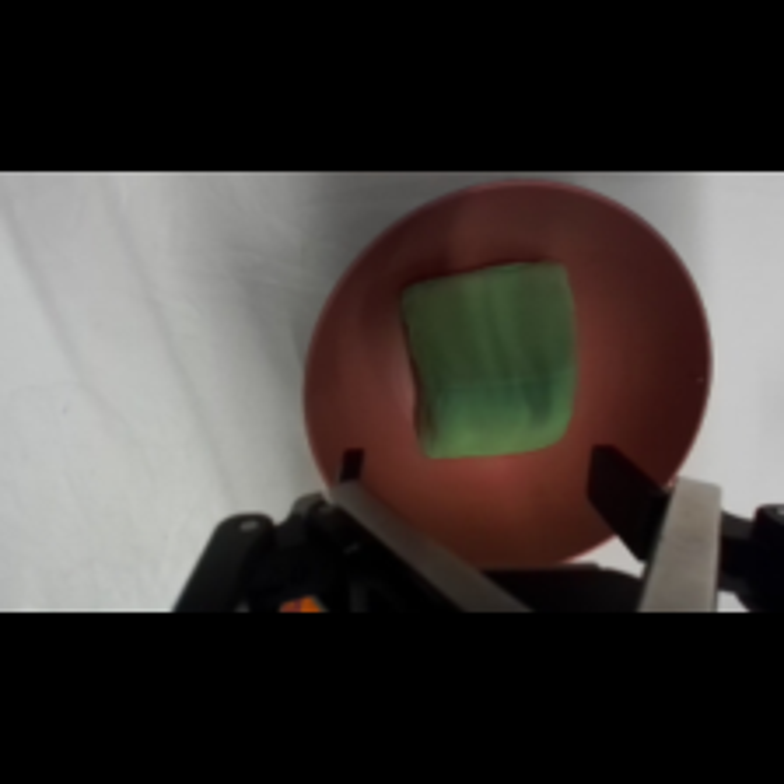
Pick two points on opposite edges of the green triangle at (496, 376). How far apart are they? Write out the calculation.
Actual size ≈ 8.4 cm
Edges: (481, 272), (508, 451)
Size in pixels = √((508 - 481)² + (451 - 272)²) = 181 px
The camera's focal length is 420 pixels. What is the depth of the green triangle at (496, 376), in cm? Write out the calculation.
Distance from the camera = focal length × actual size / size in pixels = 420 × 8.4 / 181 = 19.5 cm
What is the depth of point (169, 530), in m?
0.252
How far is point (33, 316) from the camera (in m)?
0.215
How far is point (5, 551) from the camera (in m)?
0.250
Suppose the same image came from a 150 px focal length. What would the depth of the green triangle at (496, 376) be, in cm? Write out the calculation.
Distance from the camera = focal length × actual size / size in pixels = 150 × 8.4 / 181 = 7.0 cm
